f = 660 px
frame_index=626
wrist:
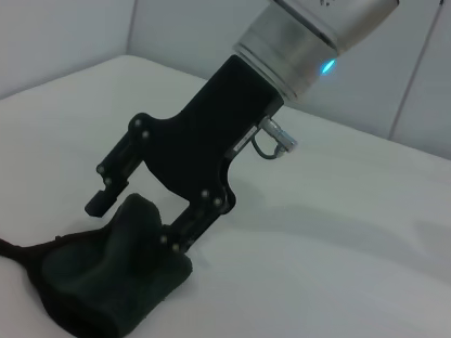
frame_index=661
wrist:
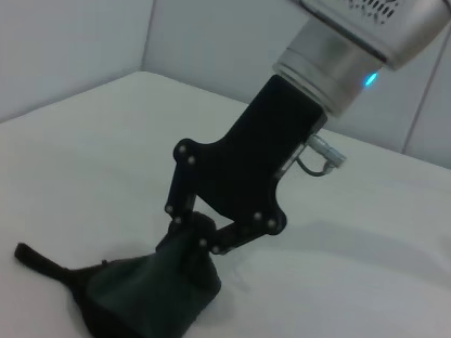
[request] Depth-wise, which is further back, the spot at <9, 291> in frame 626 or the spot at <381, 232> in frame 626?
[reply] The spot at <381, 232> in frame 626 is the farther one.
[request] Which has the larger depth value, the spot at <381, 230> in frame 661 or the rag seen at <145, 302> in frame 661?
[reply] It's the spot at <381, 230> in frame 661.
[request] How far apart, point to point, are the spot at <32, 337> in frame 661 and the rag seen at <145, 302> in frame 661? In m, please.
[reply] Just about 0.070 m.
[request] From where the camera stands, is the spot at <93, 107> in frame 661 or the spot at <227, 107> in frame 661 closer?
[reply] I'd say the spot at <93, 107> in frame 661.
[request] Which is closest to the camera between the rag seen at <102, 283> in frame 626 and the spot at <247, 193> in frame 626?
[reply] It's the rag seen at <102, 283> in frame 626.
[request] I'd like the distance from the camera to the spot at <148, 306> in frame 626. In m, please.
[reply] Looks like 0.420 m.
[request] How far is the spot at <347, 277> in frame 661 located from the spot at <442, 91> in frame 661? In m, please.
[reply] approx 0.400 m
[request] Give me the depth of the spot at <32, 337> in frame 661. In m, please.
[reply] 0.393 m.
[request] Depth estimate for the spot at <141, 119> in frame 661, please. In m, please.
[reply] The spot at <141, 119> in frame 661 sits about 0.764 m away.
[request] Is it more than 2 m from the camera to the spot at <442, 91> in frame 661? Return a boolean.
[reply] False
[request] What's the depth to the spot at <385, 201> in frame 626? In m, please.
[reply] Roughly 0.692 m.
